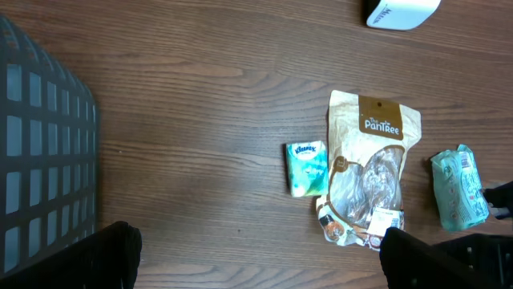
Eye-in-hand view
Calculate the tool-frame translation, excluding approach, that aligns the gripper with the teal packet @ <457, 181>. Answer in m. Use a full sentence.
The gripper should go 0.304 meters to the right and 0.151 meters down.
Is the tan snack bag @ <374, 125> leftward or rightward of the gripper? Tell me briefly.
Right, as far as I can tell.
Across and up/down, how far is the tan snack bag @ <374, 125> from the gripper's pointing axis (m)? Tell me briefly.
You'd move 0.172 meters to the right and 0.071 meters down.
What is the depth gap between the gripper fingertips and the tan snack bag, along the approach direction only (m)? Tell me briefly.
It's 0.286 meters.
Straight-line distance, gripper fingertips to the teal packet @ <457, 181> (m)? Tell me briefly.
0.426 meters away.
